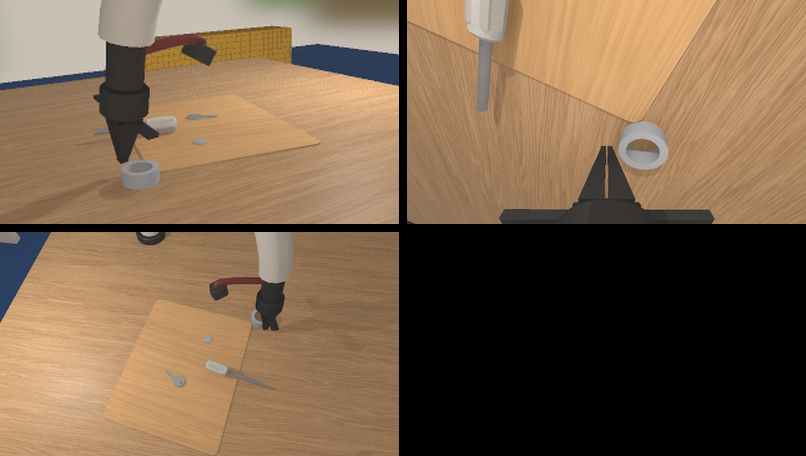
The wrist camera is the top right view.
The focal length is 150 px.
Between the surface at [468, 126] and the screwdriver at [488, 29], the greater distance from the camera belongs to the surface at [468, 126].
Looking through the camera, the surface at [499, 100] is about 18.1 centimetres away.
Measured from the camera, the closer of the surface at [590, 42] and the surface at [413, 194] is the surface at [590, 42].
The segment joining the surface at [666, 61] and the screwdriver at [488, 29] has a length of 14.0 centimetres.
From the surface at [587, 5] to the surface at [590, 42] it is 2.5 centimetres.
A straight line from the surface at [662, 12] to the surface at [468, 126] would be 27.4 centimetres long.
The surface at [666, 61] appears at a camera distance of 12.3 centimetres.
